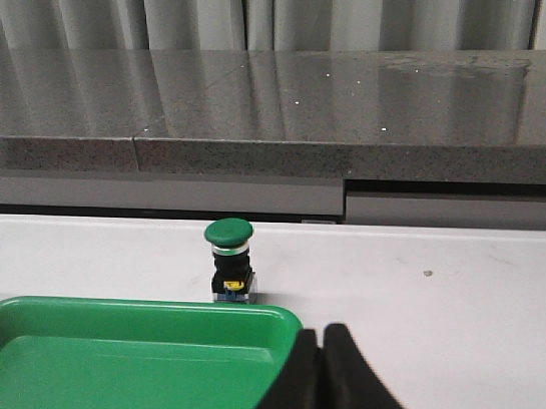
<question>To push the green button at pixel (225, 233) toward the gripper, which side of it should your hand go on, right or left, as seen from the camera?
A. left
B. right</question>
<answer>A</answer>
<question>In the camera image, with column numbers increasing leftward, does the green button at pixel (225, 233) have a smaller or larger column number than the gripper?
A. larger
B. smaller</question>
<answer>A</answer>
